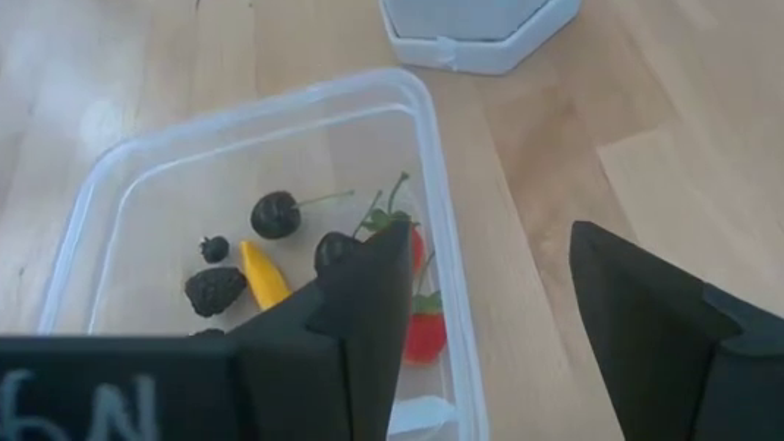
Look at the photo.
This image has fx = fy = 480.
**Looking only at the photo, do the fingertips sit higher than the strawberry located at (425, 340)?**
yes

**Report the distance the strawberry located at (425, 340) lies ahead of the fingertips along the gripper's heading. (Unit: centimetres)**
6.7 cm

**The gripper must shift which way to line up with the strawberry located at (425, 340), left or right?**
left

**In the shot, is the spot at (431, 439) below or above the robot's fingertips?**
below

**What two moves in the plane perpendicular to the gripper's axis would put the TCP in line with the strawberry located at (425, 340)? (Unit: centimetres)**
left by 1.9 cm; down by 7.8 cm

